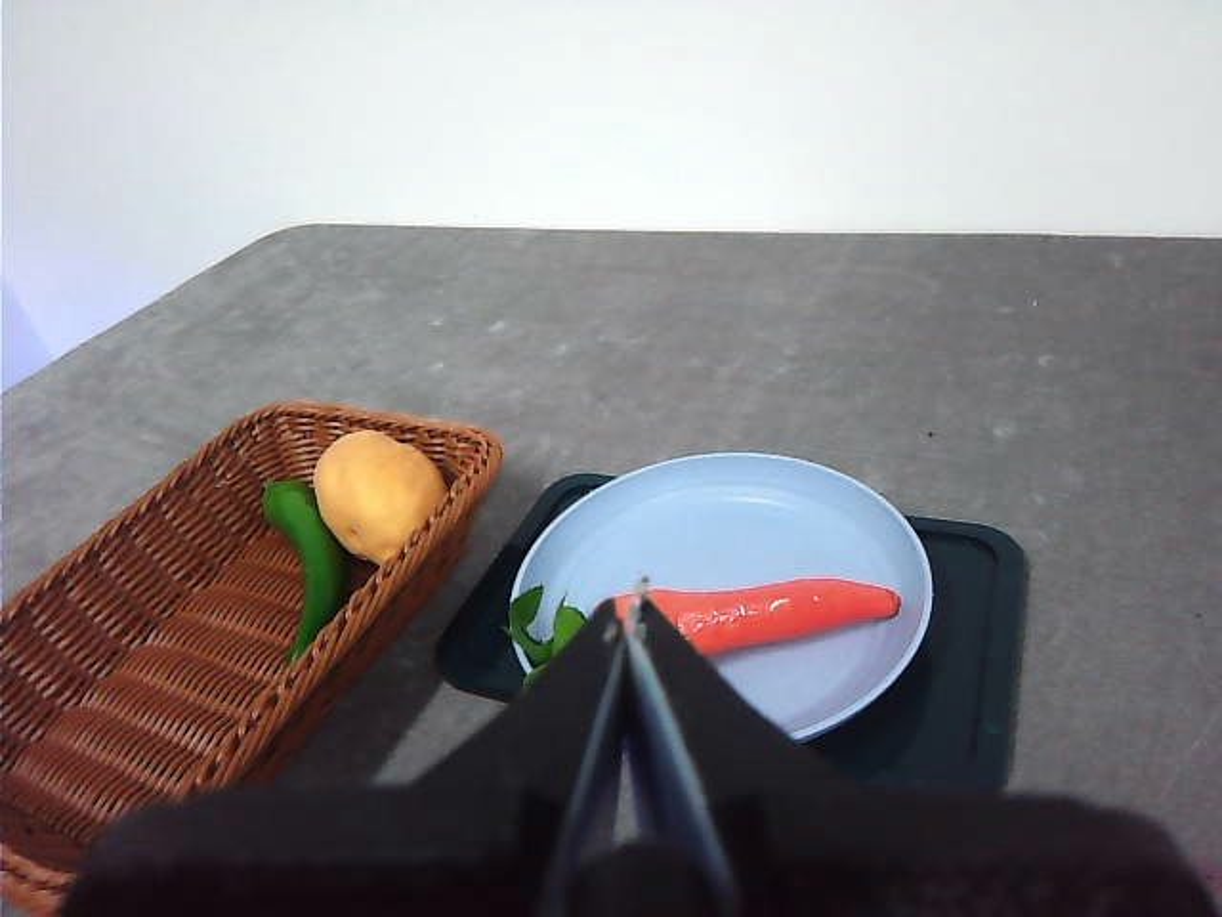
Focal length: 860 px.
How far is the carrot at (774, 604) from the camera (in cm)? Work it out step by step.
True size ≈ 2.6 cm
Edges: (773, 584), (777, 641)
Size in the image = √((777 − 773)² + (641 − 584)²) = 57 px
Depth = focal length × true size / size in the image = 860 × 2.6 / 57 = 39.2 cm
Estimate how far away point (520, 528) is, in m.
0.505
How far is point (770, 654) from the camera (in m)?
0.399
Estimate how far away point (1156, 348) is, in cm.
55.1
